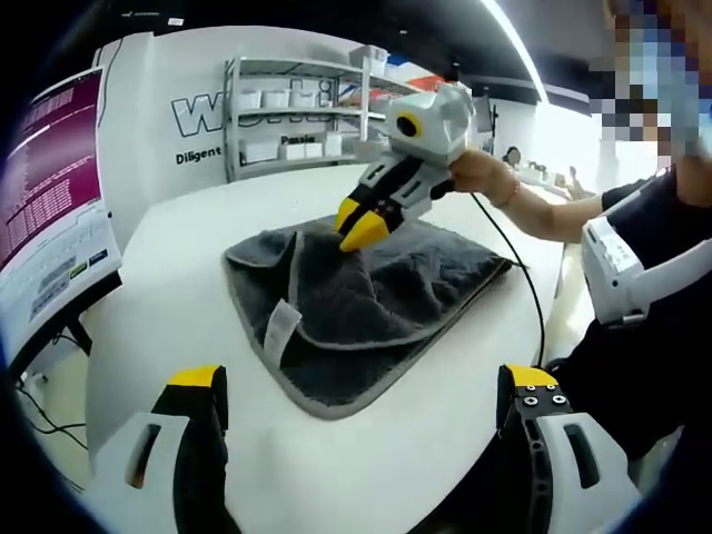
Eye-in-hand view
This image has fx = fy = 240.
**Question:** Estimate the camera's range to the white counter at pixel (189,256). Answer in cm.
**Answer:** about 33.9 cm

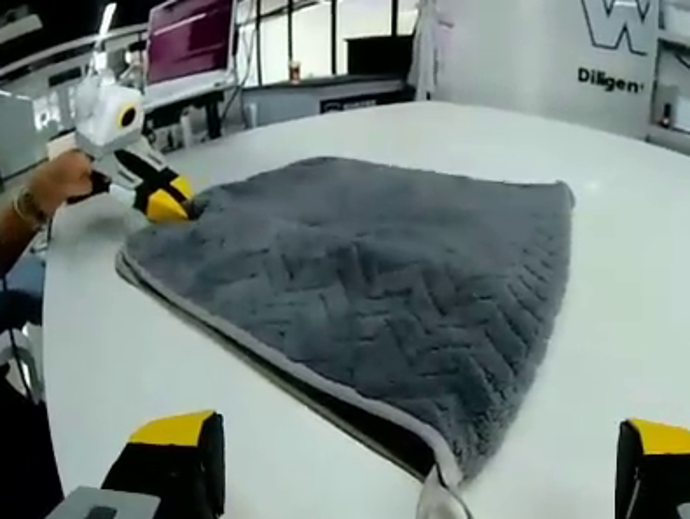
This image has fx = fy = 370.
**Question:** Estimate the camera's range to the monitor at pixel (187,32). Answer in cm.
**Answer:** about 70.3 cm

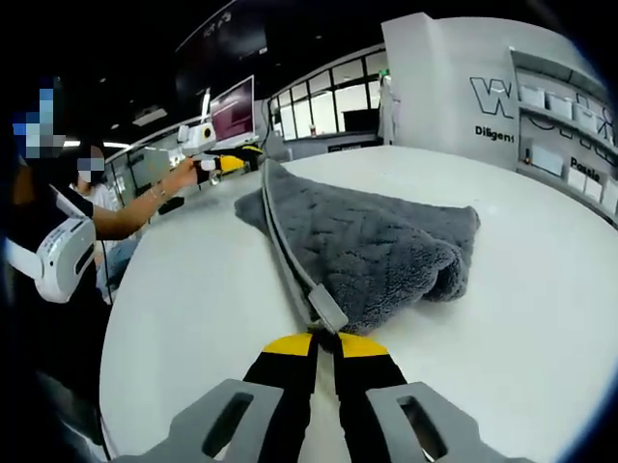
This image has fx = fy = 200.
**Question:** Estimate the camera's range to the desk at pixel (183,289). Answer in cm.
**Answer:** about 19.0 cm

